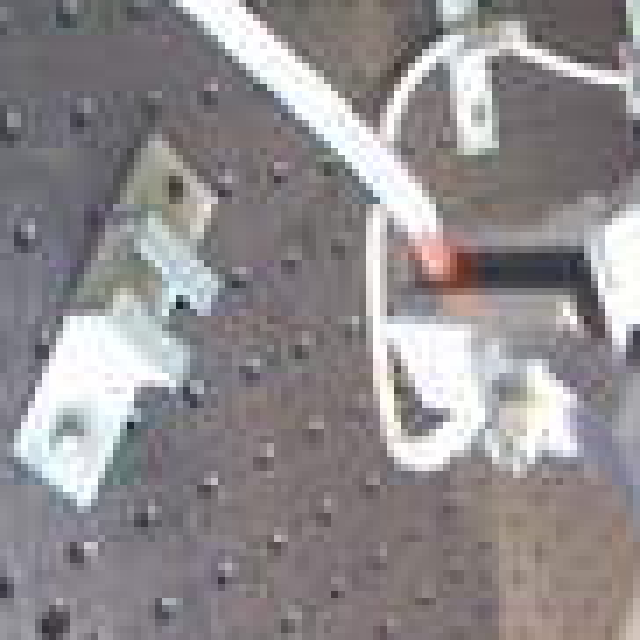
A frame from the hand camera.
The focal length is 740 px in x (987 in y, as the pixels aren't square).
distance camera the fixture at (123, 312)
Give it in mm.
Somewhere near 193 millimeters.
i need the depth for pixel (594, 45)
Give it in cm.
I'd say 43.6 centimeters.
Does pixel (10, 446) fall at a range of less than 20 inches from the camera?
yes
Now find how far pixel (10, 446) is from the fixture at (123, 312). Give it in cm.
About 4.6 centimeters apart.
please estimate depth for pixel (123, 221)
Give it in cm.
Close to 20.7 centimeters.
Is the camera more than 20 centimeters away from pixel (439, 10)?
yes
